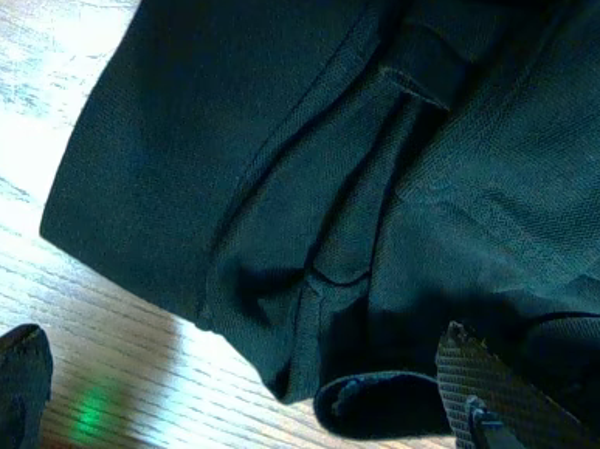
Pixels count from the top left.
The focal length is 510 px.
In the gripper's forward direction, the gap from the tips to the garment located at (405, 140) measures 7 centimetres.
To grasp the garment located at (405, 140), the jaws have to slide right.
